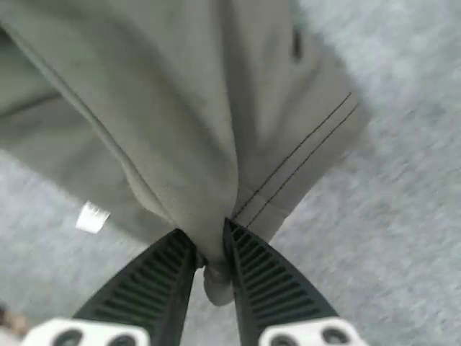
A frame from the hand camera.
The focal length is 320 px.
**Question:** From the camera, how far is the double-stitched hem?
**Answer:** It's 7.4in away.

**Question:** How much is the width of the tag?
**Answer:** Something like 0.6in.

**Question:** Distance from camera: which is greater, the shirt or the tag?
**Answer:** Farther: the tag

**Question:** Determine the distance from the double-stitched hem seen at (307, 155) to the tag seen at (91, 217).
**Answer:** They're about 5.7in apart.

